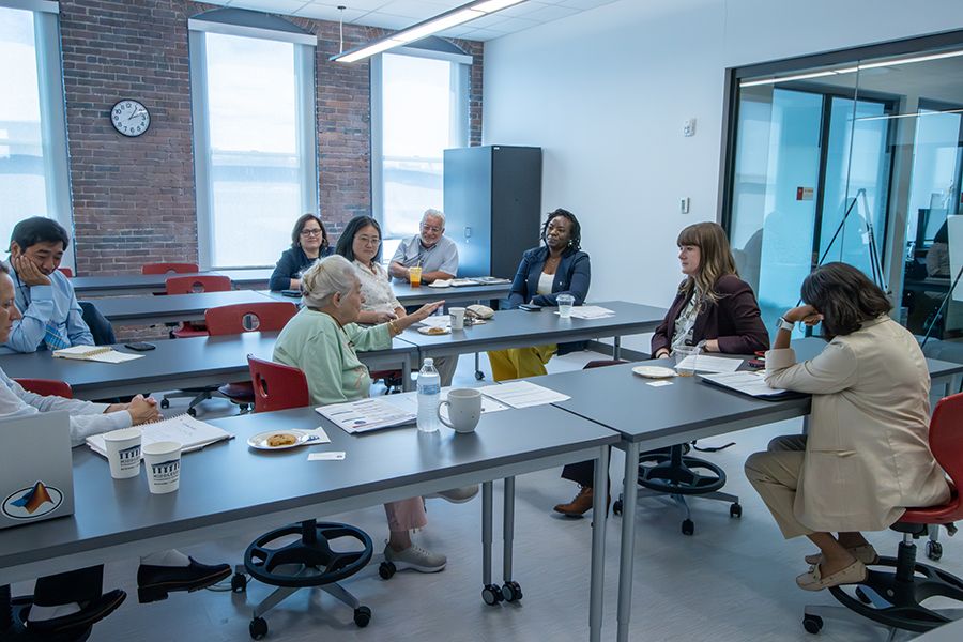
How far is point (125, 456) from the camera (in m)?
1.617
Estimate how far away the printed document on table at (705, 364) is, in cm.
293.3
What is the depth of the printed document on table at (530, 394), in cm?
243.8
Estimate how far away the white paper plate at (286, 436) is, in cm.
189.6
